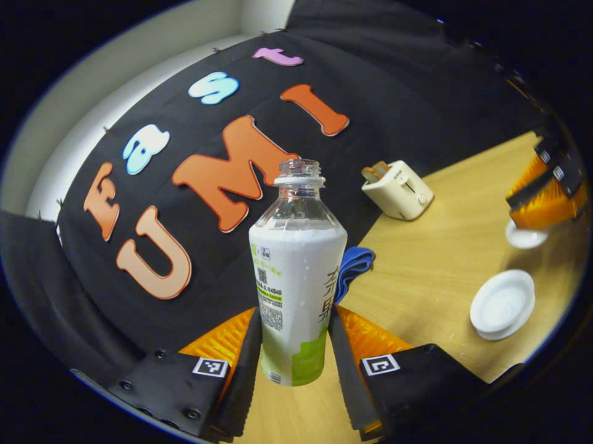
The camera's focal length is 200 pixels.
**Next: pixel (189, 229) or pixel (443, 232), which is closer to the camera?**
Pixel (443, 232)

**What's the camera's distance to pixel (181, 169)?**
54.3 cm

**Length of the straight line joining pixel (447, 168) and pixel (443, 232)?**
35.7 cm

**Could you estimate how far pixel (351, 228) is from the camera?**
65.8 cm

**Between pixel (351, 228) and pixel (189, 229), how far is it?**
52.7 cm

**Give the depth of pixel (246, 140) relative to the camera.**
57.2 cm

**If I'm looking through this camera, how far away is pixel (362, 237)?**
67.3 cm

